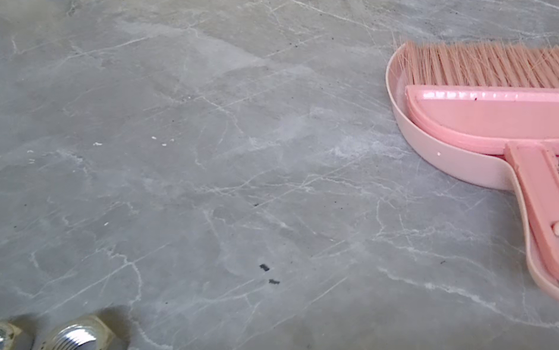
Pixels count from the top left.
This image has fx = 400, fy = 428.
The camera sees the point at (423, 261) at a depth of 18.1 centimetres.
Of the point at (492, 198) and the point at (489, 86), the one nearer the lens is the point at (492, 198).
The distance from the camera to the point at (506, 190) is 19.4 centimetres.
